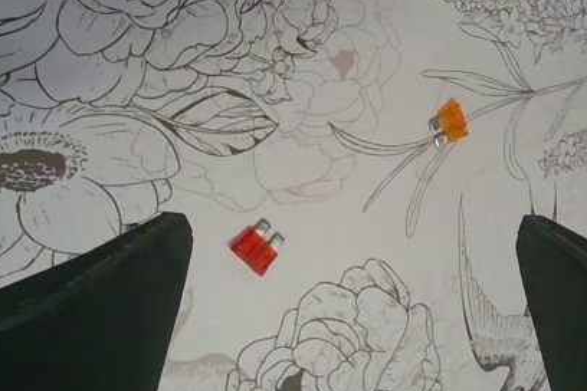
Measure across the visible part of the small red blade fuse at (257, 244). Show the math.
Actual size ≈ 1.8 cm
Endpoints: (244, 231), (273, 259)
Size in the image = sqrt((273 - 244)^2 + (259 - 231)^2) = 40 px
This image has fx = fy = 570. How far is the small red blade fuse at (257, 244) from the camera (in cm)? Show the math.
Depth = focal length * actual size / size in the image = 570 * 1.8 / 40 = 25.6 cm
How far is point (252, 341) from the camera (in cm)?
25.2
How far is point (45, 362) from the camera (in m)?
0.084
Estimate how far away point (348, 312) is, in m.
0.279
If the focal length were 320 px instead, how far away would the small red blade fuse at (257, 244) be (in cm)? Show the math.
Depth = focal length * actual size / size in the image = 320 * 1.8 / 40 = 14.4 cm
